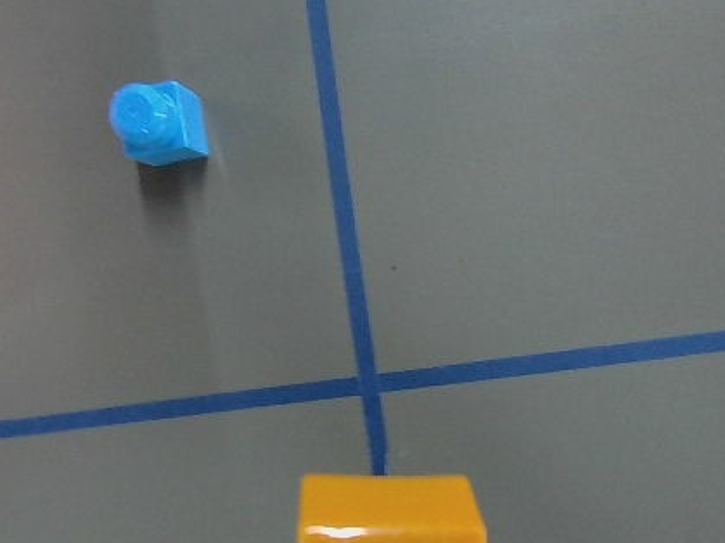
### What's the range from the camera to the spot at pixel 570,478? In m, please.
I'd say 0.399 meters.

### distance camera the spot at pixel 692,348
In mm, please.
392 millimeters.

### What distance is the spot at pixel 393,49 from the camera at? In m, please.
It's about 0.402 meters away.

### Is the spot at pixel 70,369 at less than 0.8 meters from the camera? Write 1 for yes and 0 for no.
1

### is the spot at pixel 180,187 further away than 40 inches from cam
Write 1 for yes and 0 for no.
0

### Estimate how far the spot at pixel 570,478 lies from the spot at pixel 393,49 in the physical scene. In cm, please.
My estimate is 23.0 centimeters.

